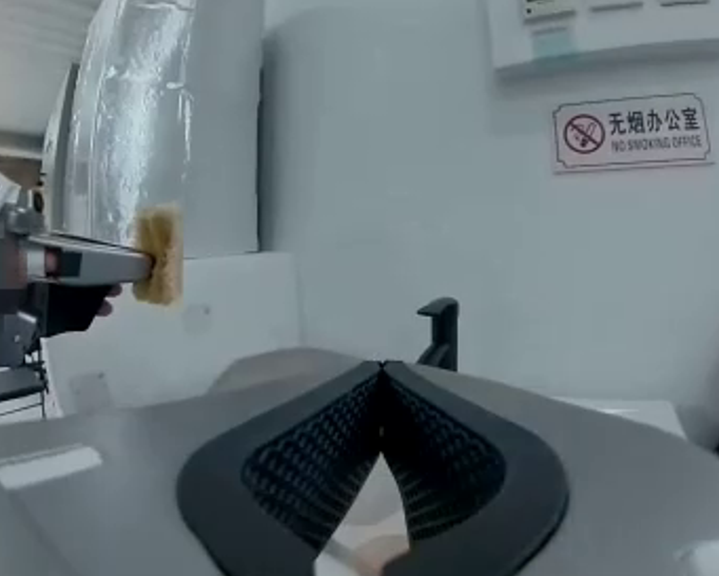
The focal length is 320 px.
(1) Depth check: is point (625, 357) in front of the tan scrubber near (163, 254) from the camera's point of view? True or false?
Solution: false
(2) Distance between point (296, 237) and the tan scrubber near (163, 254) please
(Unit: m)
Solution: Straight line: 0.51 meters.
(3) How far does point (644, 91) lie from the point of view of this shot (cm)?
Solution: 31 centimeters, roughly.
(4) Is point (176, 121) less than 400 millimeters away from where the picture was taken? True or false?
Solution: false
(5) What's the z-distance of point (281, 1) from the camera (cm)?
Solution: Its depth is about 67 centimeters.
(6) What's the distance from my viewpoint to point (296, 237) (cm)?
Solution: The camera is 74 centimeters from point (296, 237).
